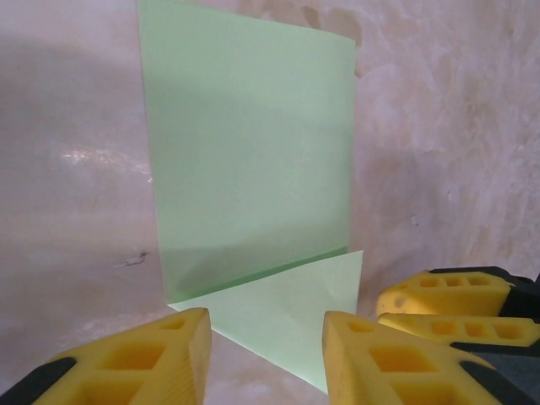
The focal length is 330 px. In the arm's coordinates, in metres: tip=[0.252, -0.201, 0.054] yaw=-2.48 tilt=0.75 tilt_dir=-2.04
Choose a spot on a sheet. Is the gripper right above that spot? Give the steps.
Sheet: pixel (253, 152)
Going straight down, the gripper lands at: (196, 282)
Error right in the image ≈ 0.027 m
Error up in the image ≈ 0.049 m
Image right, in the arm's axes = (cos(yaw), sin(yaw)) = (cos(-2.48), sin(-2.48)) = (-0.789, -0.614)
Image up, in the arm's axes = (-sin(yaw), cos(yaw)) = (0.614, -0.789)
Move = error right × image right + error up × image up = 0.027 × (-0.789, -0.614) + 0.049 × (0.614, -0.789) = (0.009, -0.055) m
Goal = tip + move = (0.252, -0.201) + (0.009, -0.055) = (0.261, -0.256) m
Length of the move = √(0.009² + (-0.055)²) = 0.056 m
Lined up (within 0.02 m)? 0.056 ≥ 0.02, so no
